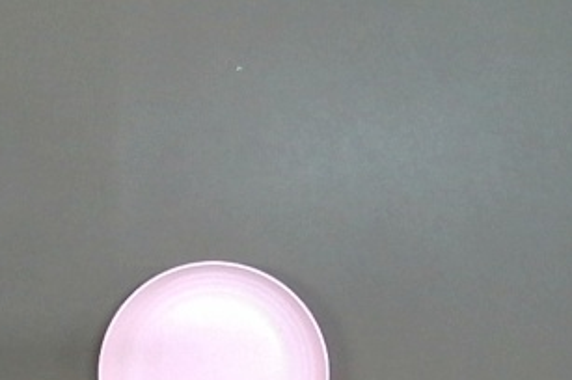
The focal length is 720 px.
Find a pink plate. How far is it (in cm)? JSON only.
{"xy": [211, 362], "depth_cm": 63.3}
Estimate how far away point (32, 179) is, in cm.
62.3
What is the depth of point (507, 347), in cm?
64.1
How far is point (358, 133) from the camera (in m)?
0.62
